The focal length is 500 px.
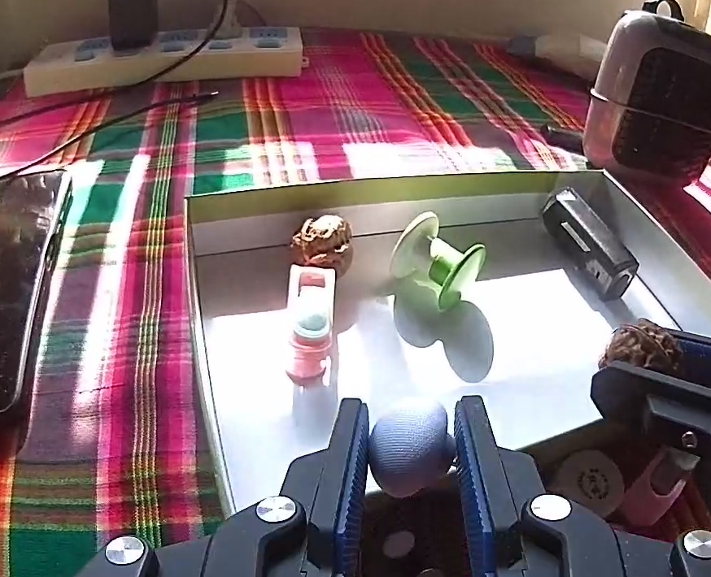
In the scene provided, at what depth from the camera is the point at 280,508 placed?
0.081m

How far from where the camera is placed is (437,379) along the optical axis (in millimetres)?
201

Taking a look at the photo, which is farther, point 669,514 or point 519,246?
point 519,246

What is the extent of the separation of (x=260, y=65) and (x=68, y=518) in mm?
366

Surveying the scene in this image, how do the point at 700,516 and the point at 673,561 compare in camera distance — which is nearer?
the point at 673,561

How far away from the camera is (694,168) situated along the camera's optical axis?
32.8cm

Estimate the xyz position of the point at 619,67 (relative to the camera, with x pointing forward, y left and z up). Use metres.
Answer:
(0.293, -0.183, 0.157)

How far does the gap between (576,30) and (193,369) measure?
0.632 meters

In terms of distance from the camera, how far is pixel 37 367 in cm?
18.4

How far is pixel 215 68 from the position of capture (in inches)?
15.13

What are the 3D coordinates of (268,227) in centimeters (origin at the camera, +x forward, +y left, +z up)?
(23.8, 4.2, 2.9)

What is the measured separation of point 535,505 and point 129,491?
14.1 cm

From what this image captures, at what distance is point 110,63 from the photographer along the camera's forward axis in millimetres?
360

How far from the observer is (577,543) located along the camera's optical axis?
6.6 cm

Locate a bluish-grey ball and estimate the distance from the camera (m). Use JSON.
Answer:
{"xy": [411, 453], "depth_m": 0.108}

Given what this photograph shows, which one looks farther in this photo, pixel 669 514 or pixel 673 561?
pixel 669 514

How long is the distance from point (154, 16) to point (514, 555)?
477 mm

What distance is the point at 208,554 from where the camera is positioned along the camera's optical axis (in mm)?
70
